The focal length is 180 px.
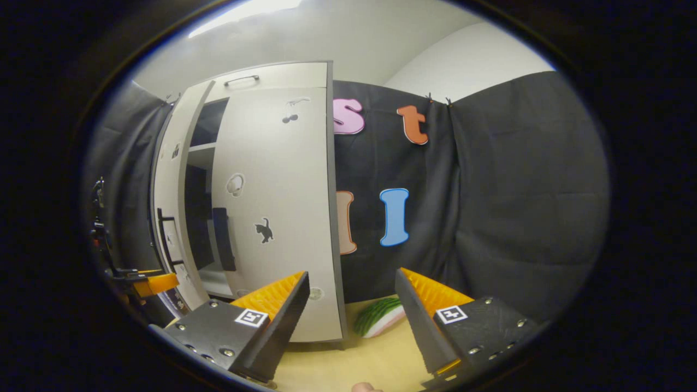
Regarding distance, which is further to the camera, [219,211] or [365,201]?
[365,201]

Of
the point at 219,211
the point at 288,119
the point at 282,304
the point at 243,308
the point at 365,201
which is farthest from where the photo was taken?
the point at 365,201

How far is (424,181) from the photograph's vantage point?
2.928ft

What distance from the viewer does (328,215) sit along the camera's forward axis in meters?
0.37

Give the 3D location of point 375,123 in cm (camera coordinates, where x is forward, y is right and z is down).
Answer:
(81.2, 13.6, -41.8)

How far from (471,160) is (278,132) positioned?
3.280 feet

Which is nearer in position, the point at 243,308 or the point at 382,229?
the point at 243,308

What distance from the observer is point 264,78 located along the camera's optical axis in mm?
356

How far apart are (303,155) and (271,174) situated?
0.08 metres

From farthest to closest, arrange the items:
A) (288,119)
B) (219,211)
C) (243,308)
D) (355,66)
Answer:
(355,66) → (288,119) → (219,211) → (243,308)

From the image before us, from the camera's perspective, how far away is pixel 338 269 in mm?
366

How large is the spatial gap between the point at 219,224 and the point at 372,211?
659 mm

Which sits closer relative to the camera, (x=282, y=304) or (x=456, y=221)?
(x=282, y=304)

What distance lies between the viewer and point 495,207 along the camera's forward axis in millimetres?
686

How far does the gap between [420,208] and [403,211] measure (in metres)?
0.11

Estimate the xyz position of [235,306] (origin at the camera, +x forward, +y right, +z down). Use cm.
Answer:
(6.6, -6.5, 7.1)

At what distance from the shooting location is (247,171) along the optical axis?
0.33 m

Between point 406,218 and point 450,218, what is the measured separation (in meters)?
0.31

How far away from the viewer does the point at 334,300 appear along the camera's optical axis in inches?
14.20

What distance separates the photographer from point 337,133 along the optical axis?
758 millimetres

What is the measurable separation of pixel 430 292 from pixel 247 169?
39.0cm

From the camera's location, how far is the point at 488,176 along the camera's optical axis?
0.72 m

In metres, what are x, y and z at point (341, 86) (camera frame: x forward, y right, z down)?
(0.788, -0.041, -0.679)
